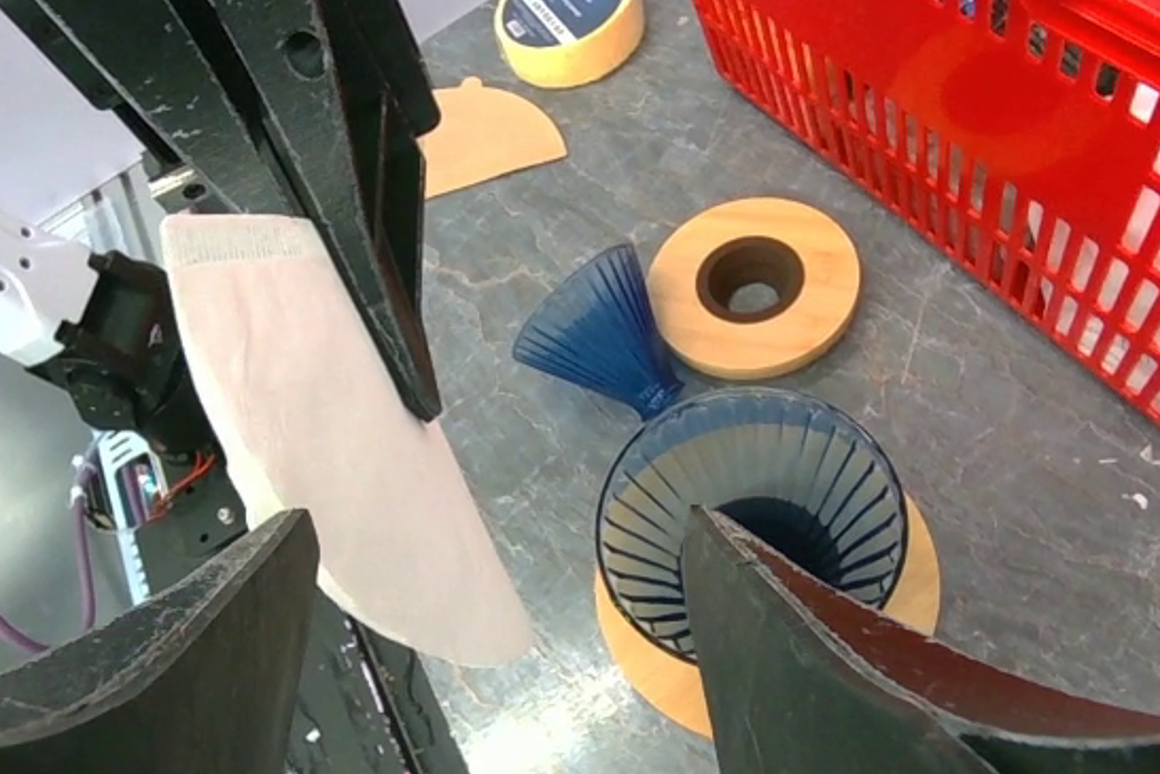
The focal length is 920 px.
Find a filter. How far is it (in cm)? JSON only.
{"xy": [753, 452], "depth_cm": 32.2}
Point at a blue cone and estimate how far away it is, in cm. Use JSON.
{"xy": [590, 340], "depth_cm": 50.5}
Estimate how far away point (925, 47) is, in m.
0.395
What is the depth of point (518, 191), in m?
0.652
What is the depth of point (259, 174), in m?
0.186
